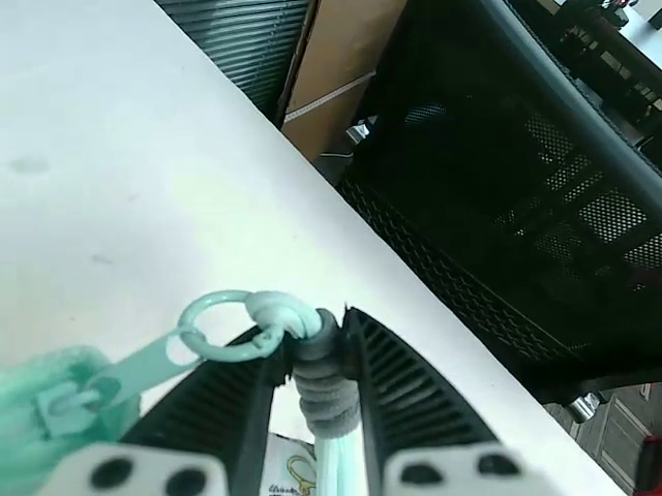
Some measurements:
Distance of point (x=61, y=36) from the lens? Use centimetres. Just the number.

38.0

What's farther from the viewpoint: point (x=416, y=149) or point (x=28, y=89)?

point (x=416, y=149)

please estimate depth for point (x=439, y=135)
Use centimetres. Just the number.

42.9

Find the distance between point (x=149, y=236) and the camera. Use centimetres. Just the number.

32.6

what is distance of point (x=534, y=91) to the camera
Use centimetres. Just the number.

34.3

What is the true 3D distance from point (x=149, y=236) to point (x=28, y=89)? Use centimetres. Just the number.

14.6

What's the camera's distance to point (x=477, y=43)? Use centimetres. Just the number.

34.6

